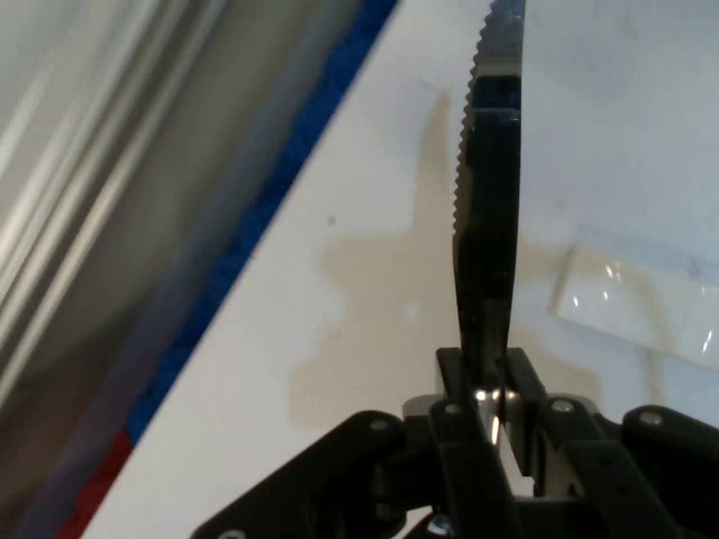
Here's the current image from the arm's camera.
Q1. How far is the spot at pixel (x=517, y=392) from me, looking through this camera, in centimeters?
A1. 15.4 cm.

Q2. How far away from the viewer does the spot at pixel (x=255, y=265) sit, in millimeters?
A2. 351 mm.

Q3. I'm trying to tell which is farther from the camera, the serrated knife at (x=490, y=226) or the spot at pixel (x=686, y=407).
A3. The spot at pixel (x=686, y=407).

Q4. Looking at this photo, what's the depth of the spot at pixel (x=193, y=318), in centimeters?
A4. 75.6 cm.

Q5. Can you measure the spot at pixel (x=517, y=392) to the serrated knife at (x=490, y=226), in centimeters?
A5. 3.8 cm.

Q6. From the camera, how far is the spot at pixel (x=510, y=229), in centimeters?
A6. 14.9 cm.

